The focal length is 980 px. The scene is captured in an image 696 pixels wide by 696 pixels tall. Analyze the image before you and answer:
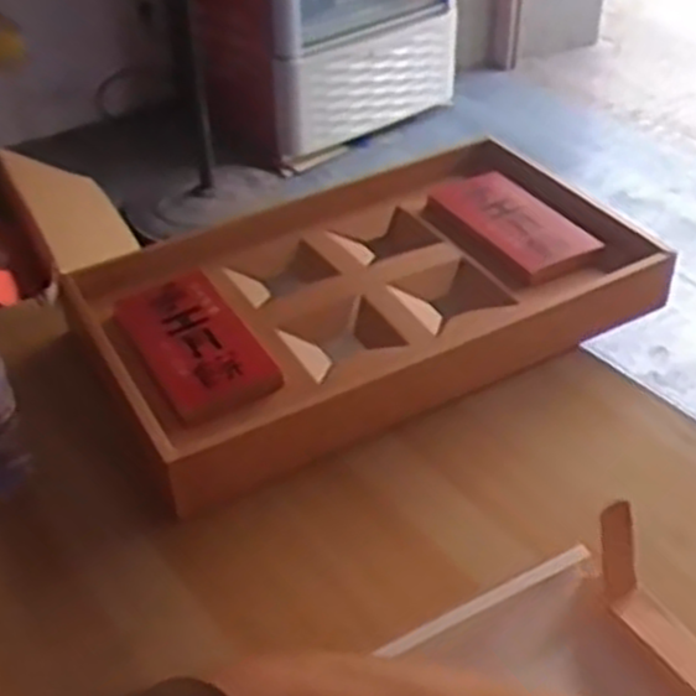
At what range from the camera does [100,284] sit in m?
0.894

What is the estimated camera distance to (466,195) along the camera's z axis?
97.8 centimetres

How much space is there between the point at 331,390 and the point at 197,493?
0.125 m

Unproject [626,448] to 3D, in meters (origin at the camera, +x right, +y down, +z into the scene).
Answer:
(0.209, 0.076, 0.744)

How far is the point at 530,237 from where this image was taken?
91.2cm

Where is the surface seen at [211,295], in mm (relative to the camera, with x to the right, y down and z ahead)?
(-117, -45, 845)

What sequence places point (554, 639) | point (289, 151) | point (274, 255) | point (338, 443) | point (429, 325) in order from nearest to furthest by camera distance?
point (554, 639) < point (338, 443) < point (429, 325) < point (274, 255) < point (289, 151)

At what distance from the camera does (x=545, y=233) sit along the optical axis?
92.2 cm

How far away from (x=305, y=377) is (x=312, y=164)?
2024 millimetres

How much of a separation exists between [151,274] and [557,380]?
372 millimetres

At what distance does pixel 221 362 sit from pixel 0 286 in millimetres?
870

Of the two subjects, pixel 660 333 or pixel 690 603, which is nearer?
pixel 690 603

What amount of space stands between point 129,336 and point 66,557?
220 millimetres

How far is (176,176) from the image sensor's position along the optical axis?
2755 millimetres

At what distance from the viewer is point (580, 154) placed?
284.0 centimetres

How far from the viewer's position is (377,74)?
2798mm

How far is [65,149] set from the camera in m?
2.581

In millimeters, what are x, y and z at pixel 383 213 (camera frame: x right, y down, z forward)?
(35, -135, 984)

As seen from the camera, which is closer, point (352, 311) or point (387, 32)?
point (352, 311)

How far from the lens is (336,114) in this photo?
8.903 feet

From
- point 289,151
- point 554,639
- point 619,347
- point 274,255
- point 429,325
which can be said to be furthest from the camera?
point 289,151

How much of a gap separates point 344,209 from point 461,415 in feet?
0.905

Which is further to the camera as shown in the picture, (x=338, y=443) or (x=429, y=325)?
(x=429, y=325)
